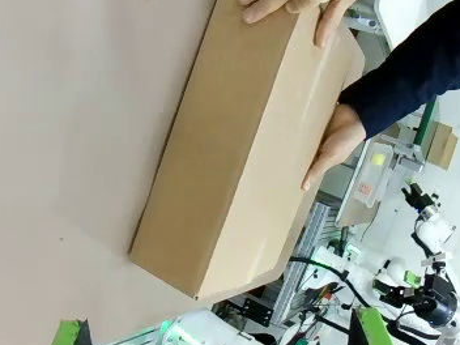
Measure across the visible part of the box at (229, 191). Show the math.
Physical size ≈ 32.0 cm
Edge pixels: (191, 296), (296, 14)
Apparent size = √((296 − 191)² + (296 − 14)²) = 301 px
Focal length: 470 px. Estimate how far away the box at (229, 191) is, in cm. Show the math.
Depth = focal length × physical size ÷ apparent size = 470 × 32.0 ÷ 301 = 50.0 cm
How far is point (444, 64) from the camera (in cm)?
60.2
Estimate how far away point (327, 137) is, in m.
0.670
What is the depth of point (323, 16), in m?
0.483
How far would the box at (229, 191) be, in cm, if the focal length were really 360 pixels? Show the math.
Depth = focal length × physical size ÷ apparent size = 360 × 32.0 ÷ 301 = 38.3 cm
